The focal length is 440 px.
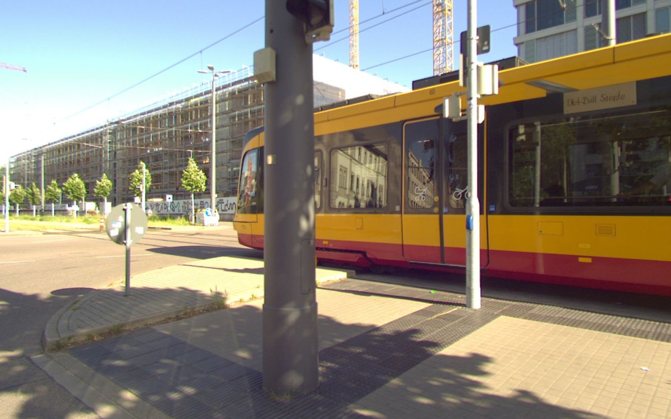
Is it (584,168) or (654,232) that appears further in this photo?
(584,168)

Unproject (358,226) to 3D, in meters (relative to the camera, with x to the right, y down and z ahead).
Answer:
(0.43, 0.30, 8.30)

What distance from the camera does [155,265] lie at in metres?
10.9

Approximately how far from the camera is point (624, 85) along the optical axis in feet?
17.8

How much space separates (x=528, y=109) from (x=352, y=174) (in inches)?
133

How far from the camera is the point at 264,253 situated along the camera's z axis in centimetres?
1044

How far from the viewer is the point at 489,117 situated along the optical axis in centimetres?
664

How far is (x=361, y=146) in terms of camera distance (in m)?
8.29

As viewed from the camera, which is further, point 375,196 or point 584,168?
point 375,196

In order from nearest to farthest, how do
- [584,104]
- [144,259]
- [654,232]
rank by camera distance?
[654,232], [584,104], [144,259]

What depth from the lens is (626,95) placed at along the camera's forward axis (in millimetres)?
5451

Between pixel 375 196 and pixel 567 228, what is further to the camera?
pixel 375 196

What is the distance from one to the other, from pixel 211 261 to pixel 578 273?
8706mm

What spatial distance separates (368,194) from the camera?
26.9 feet

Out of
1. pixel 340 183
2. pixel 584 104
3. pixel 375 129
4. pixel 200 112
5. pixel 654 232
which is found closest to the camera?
pixel 654 232

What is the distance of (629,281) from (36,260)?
558 inches

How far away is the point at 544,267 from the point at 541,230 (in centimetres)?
48

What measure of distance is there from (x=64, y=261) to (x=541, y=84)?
1220cm

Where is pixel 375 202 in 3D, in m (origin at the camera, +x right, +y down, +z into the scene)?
(0.75, -0.13, 8.36)

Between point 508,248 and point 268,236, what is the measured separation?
18.3ft

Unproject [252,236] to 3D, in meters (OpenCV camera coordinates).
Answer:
(-2.00, 0.64, 10.61)

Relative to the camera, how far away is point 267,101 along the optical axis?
3.31m

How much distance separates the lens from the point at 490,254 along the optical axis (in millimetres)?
6522
